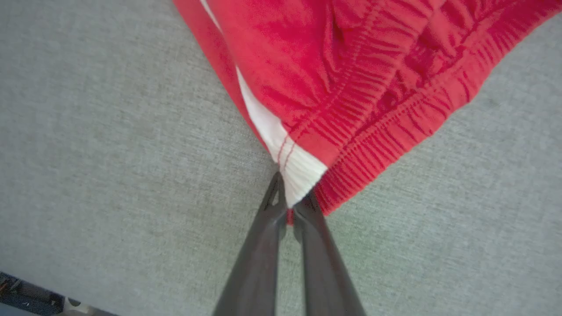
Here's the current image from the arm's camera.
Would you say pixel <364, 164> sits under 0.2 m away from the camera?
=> yes
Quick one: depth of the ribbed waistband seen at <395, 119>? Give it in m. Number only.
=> 0.089
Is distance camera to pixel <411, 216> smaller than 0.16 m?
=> yes
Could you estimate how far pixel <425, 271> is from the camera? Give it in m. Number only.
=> 0.105
